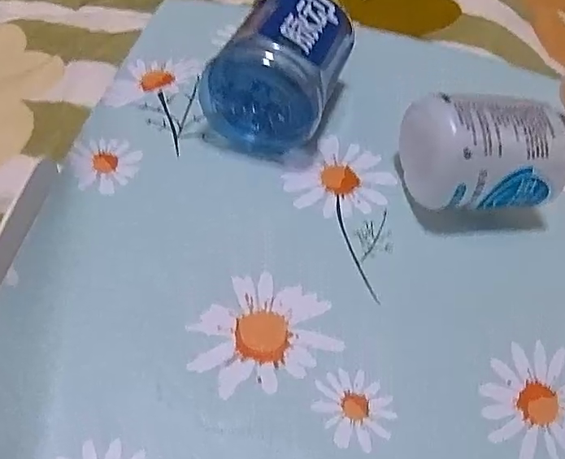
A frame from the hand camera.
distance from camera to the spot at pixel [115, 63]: 26 inches
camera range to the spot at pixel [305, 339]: 10 inches
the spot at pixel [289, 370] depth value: 10 inches
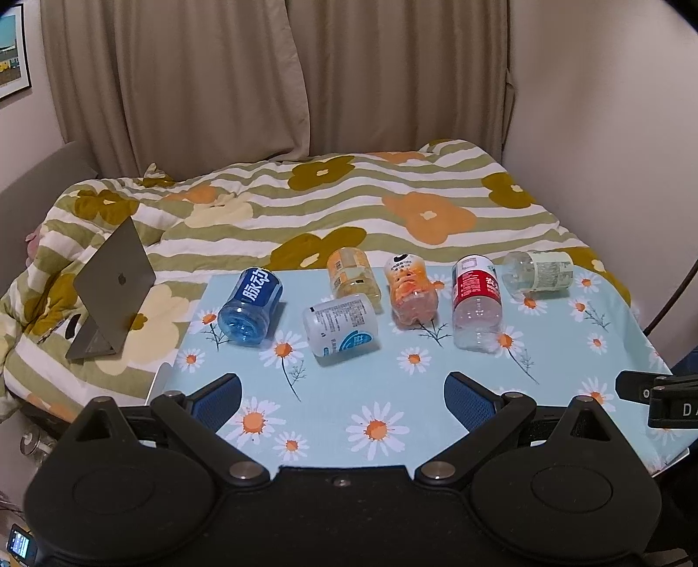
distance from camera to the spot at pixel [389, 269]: 17 inches
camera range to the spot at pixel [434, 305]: 15 inches
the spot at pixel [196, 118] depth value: 48 inches
